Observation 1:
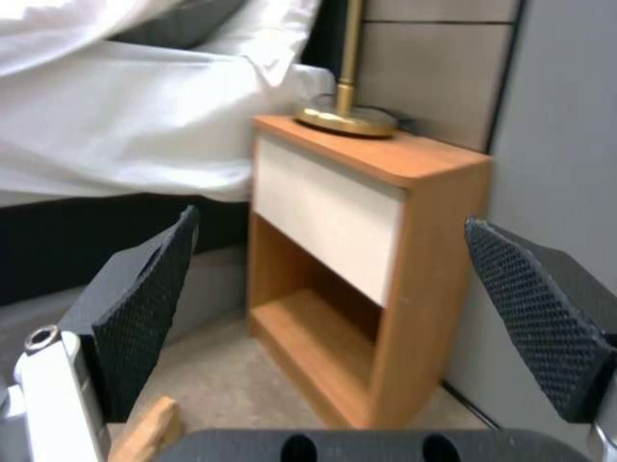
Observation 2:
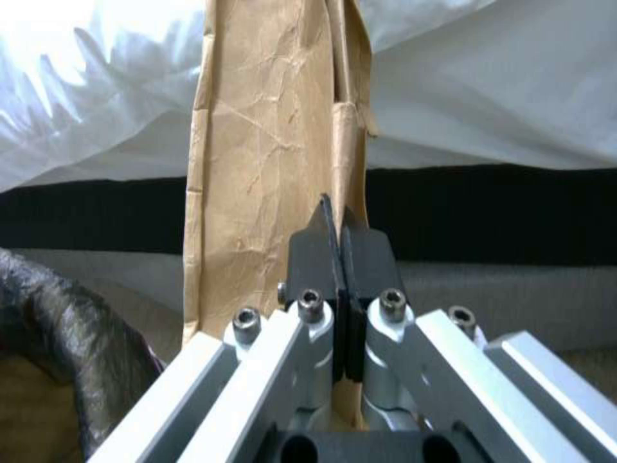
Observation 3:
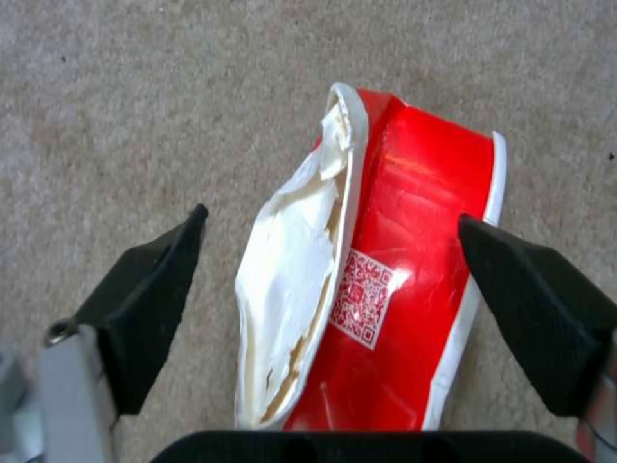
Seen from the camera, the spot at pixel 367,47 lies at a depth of 18cm.
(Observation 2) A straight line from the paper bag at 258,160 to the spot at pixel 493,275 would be 38cm long.
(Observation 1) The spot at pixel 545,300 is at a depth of 8cm.
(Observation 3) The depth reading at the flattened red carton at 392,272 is 14cm.
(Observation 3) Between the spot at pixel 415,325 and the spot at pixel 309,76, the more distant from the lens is the spot at pixel 309,76.
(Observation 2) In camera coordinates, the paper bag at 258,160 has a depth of 18cm.
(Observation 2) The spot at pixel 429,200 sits 39cm from the camera.
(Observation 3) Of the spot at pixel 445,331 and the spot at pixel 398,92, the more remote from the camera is the spot at pixel 398,92.
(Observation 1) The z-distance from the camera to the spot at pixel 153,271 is 9cm.
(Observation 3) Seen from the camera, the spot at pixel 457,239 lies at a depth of 13cm.
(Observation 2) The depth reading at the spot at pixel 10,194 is 55cm.
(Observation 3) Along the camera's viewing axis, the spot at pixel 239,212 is 18cm out.
